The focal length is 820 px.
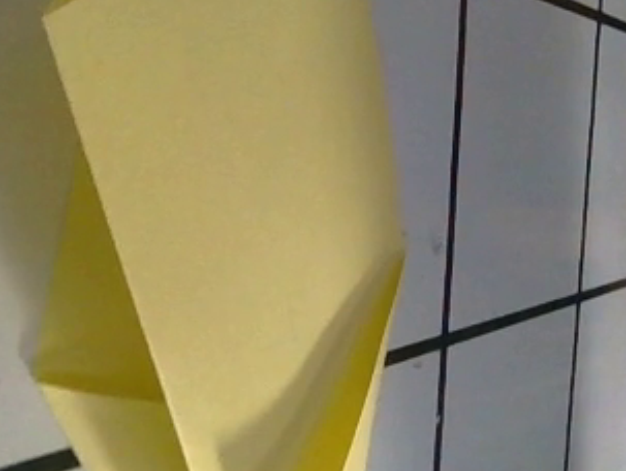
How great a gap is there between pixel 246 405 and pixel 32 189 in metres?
0.049

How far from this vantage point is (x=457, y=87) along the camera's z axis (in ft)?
0.719

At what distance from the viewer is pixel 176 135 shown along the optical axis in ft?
0.362

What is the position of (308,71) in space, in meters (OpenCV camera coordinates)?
(-0.001, -0.030, 0.148)

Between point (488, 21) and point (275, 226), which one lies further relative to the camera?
point (488, 21)

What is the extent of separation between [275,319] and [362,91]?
0.057 m

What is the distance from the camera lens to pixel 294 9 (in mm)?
141

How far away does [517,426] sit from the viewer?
273 millimetres

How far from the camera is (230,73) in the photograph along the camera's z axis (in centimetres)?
12.2

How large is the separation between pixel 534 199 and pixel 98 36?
0.197 m

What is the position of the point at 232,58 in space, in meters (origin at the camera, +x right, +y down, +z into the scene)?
(-0.012, -0.027, 0.123)

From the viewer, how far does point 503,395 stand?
0.262m

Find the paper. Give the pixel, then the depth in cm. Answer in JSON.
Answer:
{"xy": [230, 267], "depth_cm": 12.6}

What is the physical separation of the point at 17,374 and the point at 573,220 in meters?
0.223

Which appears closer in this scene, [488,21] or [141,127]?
[141,127]

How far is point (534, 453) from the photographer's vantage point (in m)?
0.287

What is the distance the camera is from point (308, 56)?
14.8 centimetres

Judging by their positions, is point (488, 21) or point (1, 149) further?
point (488, 21)
